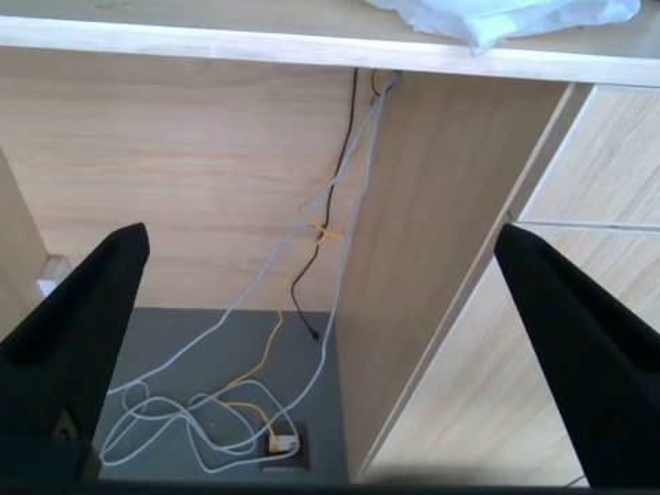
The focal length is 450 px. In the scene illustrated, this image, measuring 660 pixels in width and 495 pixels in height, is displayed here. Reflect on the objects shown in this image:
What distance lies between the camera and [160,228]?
101.8 cm

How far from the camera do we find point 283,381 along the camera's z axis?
111.4 cm

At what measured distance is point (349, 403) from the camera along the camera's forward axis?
3.335 ft

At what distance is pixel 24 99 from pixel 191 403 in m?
0.722

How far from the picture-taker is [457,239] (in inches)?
20.48

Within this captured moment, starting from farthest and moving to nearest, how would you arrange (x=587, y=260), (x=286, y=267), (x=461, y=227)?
(x=286, y=267) > (x=461, y=227) > (x=587, y=260)

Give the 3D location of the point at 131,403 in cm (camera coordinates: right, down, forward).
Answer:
(-46.5, 36.7, 103.7)

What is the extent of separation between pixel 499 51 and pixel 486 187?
17.9cm

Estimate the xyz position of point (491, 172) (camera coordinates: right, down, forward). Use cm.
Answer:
(15.3, -7.0, 45.3)

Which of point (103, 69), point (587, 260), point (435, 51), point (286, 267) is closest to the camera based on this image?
point (435, 51)

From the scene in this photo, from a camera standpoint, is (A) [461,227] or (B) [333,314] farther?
(B) [333,314]

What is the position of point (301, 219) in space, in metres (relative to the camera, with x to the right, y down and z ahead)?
(-0.063, -0.060, 1.020)

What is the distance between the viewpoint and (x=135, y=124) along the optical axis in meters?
0.830

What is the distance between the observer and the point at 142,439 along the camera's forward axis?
3.253 ft

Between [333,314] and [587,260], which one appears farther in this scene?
[333,314]

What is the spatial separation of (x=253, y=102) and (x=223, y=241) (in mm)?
357

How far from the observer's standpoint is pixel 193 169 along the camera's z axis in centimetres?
91.2

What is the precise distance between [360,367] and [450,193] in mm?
495

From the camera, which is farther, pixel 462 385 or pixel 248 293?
pixel 248 293

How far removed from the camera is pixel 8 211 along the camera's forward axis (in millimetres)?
867

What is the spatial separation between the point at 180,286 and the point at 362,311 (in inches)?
19.62

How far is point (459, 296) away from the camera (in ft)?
1.680

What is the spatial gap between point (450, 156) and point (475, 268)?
14.4 centimetres
